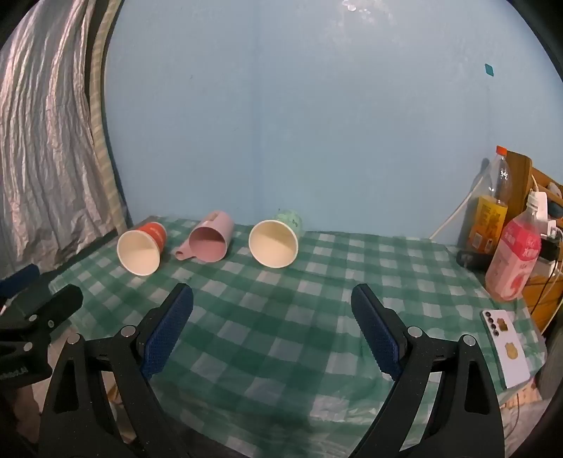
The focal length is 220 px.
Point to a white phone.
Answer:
(504, 348)

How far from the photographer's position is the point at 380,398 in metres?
0.153

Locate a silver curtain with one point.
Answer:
(43, 140)

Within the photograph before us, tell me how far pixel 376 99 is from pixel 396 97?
0.044 meters

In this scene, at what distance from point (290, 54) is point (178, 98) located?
0.965ft

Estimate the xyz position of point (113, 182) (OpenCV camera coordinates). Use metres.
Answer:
(-0.512, -0.150, 0.551)

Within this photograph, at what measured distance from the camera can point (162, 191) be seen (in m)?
0.569

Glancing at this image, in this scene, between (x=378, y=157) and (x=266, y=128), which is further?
(x=266, y=128)

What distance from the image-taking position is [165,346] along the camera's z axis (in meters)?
0.069

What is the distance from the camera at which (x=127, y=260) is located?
0.340 metres

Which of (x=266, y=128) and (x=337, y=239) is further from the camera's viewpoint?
(x=337, y=239)

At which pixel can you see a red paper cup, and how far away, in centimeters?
(140, 248), 35.6 centimeters

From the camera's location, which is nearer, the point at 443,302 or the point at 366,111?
the point at 443,302

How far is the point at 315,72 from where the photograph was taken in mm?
351

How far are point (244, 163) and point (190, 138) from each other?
16.0 centimetres

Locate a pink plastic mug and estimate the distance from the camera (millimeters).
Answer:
(209, 240), 432 millimeters

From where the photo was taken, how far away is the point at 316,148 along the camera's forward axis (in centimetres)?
42.3

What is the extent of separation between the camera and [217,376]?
190 millimetres

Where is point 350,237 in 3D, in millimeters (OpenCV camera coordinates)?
(174, 19, 472)

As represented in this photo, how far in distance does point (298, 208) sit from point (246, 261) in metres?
0.178

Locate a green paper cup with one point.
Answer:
[275, 240]

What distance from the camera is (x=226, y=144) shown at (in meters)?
0.467
